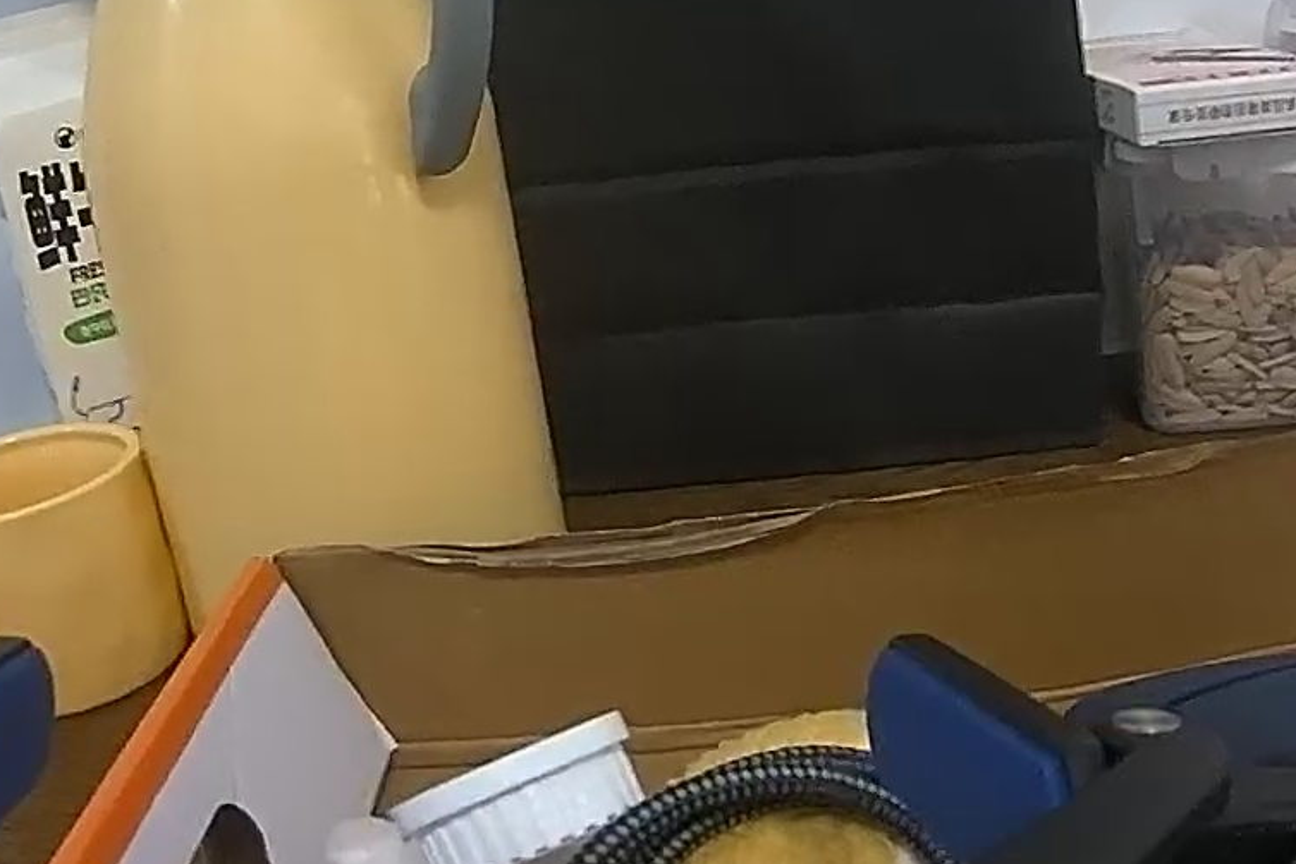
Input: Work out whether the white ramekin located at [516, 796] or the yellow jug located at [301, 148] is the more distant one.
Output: yellow jug
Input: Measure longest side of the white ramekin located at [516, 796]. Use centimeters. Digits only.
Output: 3.6
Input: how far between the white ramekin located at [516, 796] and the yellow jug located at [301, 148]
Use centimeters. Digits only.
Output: 22.9
